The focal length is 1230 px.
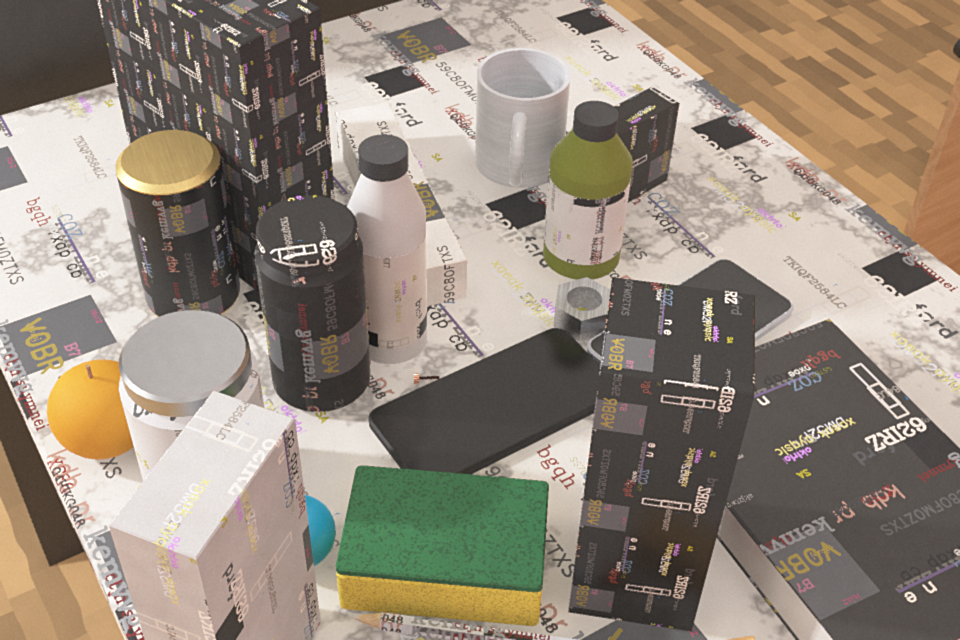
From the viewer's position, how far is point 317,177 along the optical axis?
0.83m

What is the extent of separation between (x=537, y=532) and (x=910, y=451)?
0.24 m

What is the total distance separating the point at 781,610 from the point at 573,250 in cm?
29.9

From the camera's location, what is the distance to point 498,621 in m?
0.68

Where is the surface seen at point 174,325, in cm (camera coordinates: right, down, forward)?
(-16.9, 0.3, 68.0)

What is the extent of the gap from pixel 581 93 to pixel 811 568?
51.7 cm

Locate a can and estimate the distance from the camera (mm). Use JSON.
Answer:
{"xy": [179, 222], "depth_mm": 783}

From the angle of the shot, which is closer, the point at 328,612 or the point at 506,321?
the point at 328,612

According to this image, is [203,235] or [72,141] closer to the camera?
[203,235]

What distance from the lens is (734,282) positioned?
0.88m

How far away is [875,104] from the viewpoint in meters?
2.19

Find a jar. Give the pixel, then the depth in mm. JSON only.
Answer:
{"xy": [313, 302], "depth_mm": 720}

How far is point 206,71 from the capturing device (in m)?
0.76

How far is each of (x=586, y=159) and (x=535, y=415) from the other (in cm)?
17.8

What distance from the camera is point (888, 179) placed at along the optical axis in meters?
2.03

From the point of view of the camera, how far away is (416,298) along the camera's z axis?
2.613ft

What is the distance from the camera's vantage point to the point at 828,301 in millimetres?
881

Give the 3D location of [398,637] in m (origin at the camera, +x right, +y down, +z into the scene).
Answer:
(-0.045, 0.176, 0.679)

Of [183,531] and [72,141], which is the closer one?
[183,531]
